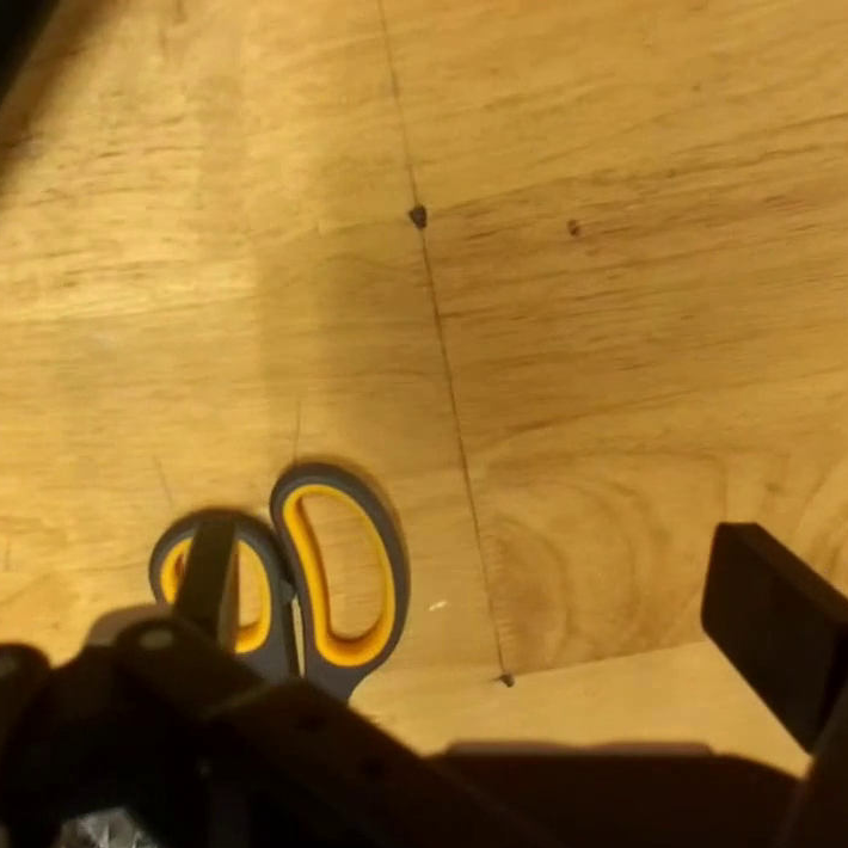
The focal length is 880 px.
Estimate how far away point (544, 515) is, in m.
0.269
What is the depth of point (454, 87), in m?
0.227
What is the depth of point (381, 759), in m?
0.086
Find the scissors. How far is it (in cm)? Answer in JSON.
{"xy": [337, 658], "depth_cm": 27.5}
